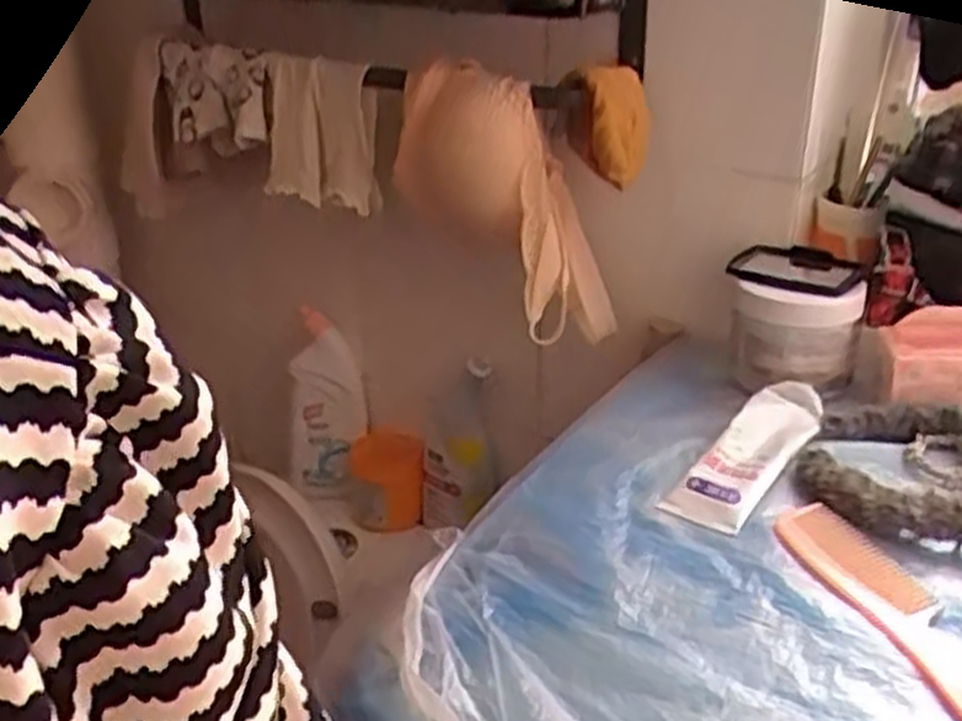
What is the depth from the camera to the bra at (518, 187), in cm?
90.1
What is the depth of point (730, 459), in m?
0.69
